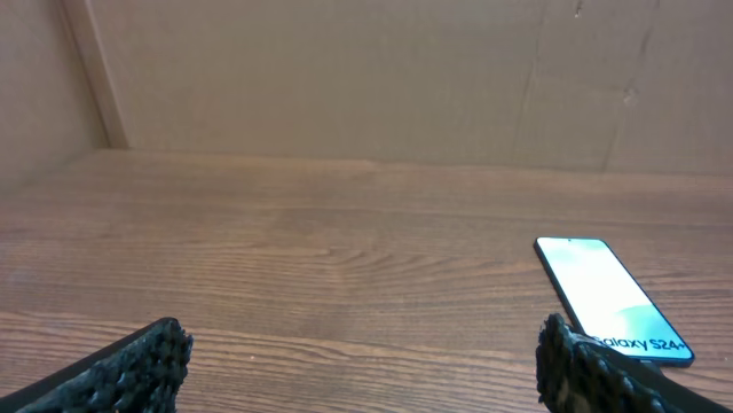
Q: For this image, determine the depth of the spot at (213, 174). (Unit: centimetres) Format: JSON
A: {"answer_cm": 59}
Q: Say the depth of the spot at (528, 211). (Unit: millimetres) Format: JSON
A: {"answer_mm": 482}
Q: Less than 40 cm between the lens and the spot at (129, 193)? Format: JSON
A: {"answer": false}
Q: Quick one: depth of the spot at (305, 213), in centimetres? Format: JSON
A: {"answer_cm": 48}
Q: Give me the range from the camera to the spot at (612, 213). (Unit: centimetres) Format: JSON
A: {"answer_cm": 48}
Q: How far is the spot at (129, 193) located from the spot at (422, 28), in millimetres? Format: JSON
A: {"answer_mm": 482}
